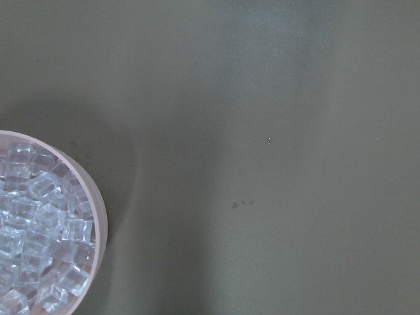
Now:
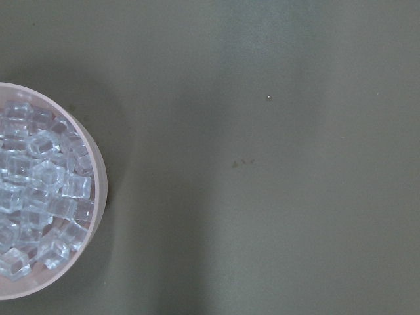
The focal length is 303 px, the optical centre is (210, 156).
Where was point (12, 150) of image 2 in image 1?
[14, 192]
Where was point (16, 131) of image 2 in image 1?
[18, 173]
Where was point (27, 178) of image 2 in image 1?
[27, 221]
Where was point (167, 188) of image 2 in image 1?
[166, 227]
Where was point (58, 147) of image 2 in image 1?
[59, 189]
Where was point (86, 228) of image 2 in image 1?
[87, 272]
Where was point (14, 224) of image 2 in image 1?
[13, 265]
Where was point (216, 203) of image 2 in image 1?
[215, 243]
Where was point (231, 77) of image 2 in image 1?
[232, 118]
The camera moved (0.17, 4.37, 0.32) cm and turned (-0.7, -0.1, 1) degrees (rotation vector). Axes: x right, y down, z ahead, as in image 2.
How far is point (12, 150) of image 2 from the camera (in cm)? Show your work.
In image 1: (14, 192)
Lens distortion: small
Without the rotation = (14, 192) rotated by (0.7, 0.1, -1) degrees = (16, 192)
Parallax in y = 192 − 150 = 42 px
Pixels from centre = 192 − 156 = 36 px
Depth = (focal length × move down − pixels from centre × move ahead) / parallax = (303 × 4.37 − 36 × 0.32) / 42 = (1324.11 − 11.52) / 42 = 1312.59 / 42 = 31.3 cm
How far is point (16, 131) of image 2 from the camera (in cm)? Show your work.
In image 1: (18, 173)
Lens distortion: small
Without the rotation = (18, 173) rotated by (0.7, 0.1, -1) degrees = (19, 173)
Parallax in y = 173 − 131 = 42 px
Pixels from centre = 173 − 156 = 17 px
Depth = (focal length × move down − pixels from centre × move ahead) / parallax = (303 × 4.37 − 17 × 0.32) / 42 = (1324.11 − 5.44) / 42 = 1318.67 / 42 = 31.4 cm
